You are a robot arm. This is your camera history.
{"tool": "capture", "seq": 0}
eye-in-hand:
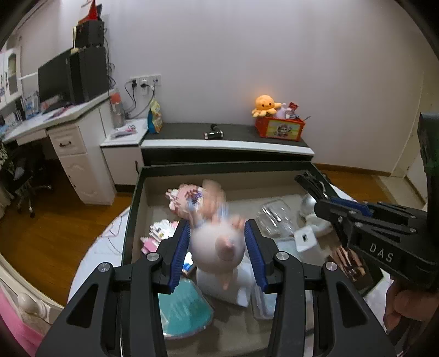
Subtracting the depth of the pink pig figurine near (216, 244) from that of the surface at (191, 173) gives 15 cm.
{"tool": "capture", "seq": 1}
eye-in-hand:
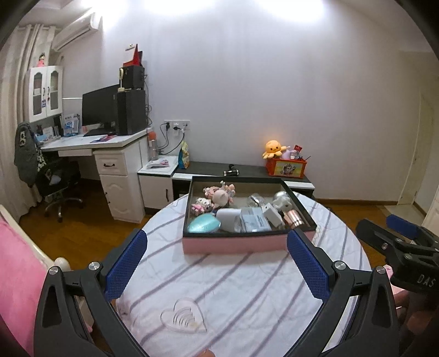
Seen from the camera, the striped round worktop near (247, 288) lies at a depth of 24 cm.
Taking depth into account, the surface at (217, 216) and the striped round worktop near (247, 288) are 17 cm apart.
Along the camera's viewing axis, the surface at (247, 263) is 30 cm out.
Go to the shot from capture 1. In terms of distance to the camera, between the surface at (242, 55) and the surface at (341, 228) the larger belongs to the surface at (242, 55).
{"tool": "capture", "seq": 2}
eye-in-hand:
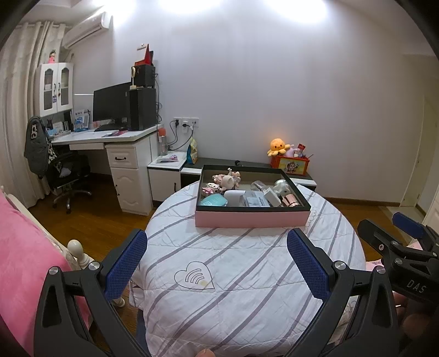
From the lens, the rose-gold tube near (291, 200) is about 42 cm away.
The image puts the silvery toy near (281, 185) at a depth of 48 cm.
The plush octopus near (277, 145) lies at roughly 139 cm from the camera.
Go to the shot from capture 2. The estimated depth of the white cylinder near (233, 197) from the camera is 42 cm.
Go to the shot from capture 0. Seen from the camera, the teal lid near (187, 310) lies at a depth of 11 cm.
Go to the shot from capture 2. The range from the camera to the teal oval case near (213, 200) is 42 cm.
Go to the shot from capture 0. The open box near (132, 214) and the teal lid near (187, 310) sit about 11 cm from each other.
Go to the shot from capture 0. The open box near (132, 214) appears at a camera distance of 17 cm.
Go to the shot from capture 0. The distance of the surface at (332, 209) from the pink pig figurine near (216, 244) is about 12 cm.
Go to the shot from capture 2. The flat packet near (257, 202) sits 42 cm from the camera.
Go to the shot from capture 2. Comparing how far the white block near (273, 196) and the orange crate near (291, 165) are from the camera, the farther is the orange crate.
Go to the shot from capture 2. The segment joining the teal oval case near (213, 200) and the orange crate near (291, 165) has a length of 122 cm.
